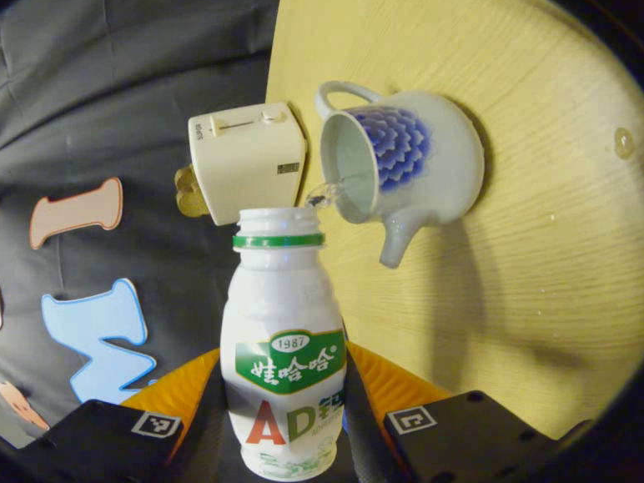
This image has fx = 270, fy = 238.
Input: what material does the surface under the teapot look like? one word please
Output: wood
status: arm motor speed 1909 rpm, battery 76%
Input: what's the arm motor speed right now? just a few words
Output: 1909 rpm
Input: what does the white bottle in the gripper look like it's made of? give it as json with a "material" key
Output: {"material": "plastic"}
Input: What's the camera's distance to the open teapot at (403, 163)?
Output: 9.8cm
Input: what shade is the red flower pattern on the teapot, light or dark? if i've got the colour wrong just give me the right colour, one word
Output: blue
